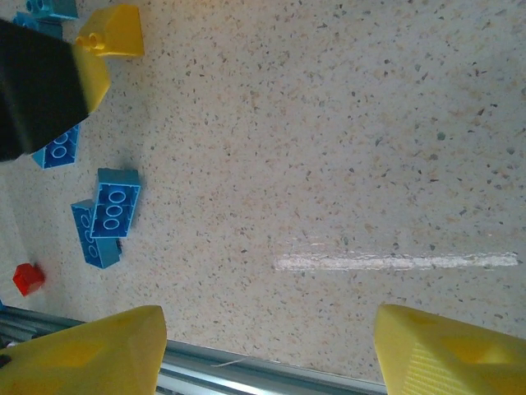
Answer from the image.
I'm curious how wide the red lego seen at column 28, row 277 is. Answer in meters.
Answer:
~0.040 m
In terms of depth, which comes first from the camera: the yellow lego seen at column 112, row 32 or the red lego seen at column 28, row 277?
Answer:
the yellow lego
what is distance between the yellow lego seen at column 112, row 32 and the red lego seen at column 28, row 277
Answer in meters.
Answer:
~0.394 m
